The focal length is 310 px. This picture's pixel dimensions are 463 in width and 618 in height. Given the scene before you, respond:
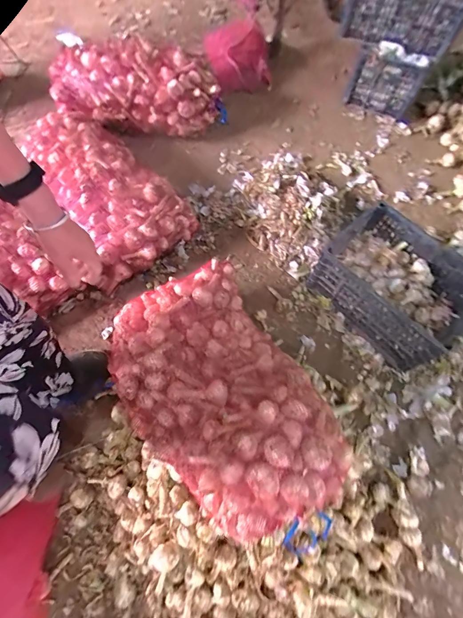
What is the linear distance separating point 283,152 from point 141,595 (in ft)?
4.779

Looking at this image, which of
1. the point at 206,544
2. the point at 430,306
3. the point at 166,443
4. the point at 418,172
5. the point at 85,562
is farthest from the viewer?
the point at 418,172

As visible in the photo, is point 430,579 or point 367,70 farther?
point 367,70

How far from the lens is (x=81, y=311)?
1.024 m

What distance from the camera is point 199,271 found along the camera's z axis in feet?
3.022

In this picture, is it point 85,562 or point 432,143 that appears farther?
point 432,143

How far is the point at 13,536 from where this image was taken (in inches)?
28.78

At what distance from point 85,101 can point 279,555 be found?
1410 millimetres

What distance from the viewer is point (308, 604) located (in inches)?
25.85

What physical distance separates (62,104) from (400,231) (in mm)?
1217

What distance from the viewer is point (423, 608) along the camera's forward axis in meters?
0.744

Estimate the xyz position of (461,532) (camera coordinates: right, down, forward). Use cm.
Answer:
(59.4, 57.7, 79.6)

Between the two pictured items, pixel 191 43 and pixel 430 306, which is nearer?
pixel 430 306

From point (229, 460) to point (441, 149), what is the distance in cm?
141.7

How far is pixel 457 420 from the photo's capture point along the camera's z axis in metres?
0.883

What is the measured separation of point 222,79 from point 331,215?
0.662 metres

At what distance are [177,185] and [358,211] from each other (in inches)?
28.15

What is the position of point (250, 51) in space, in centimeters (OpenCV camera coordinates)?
(6.9, -94.0, 112.6)

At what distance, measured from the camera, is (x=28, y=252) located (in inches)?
33.61

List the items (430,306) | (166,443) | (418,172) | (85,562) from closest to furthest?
(166,443), (85,562), (430,306), (418,172)

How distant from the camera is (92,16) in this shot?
125.0cm

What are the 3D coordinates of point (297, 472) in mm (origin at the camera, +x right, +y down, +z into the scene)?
(118, 291, 549)

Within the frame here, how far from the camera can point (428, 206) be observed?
4.045 ft
